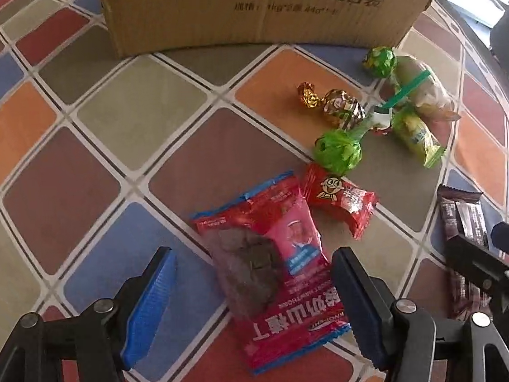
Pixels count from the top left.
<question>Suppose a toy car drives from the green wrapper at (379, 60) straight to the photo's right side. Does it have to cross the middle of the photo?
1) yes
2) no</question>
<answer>2) no</answer>
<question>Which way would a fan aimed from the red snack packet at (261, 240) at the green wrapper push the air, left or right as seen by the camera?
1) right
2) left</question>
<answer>1) right</answer>
